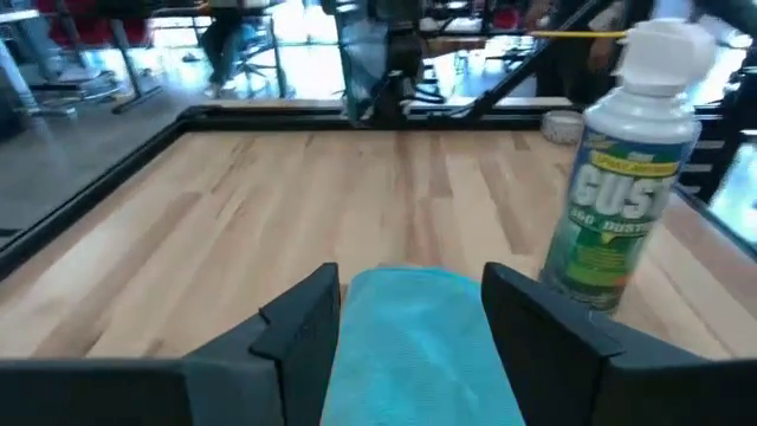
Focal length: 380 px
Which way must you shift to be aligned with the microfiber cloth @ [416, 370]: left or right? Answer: Right.
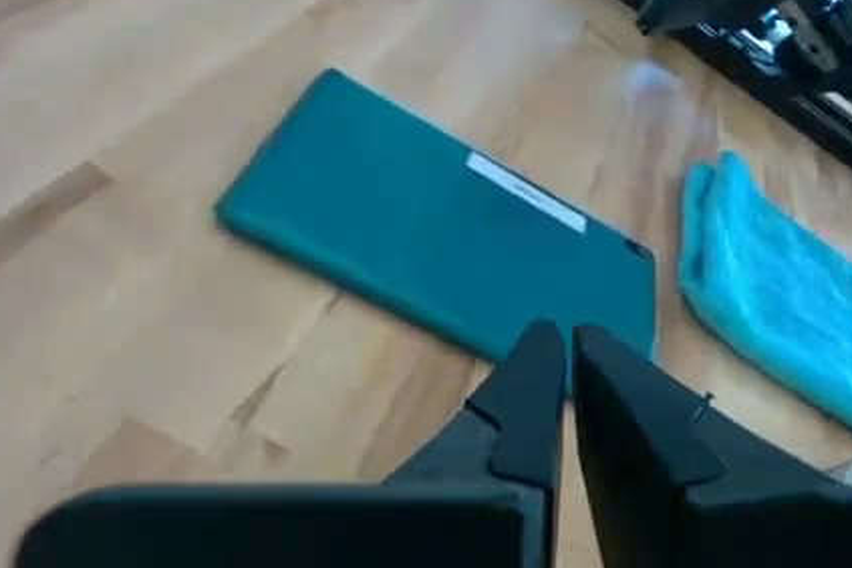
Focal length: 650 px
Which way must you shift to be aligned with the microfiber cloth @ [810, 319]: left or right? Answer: Right.
